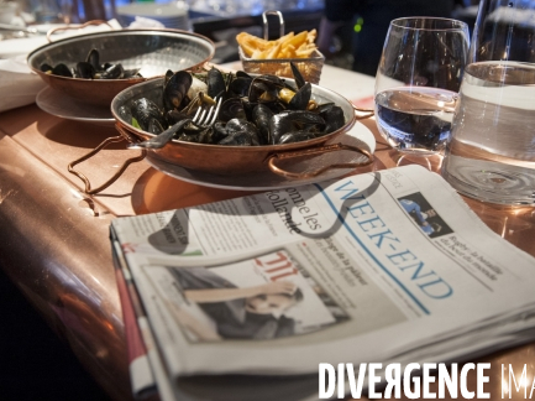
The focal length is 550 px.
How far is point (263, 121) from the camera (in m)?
0.716
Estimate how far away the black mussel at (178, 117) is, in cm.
73.5
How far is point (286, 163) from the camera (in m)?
0.680
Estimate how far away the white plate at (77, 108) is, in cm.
93.4
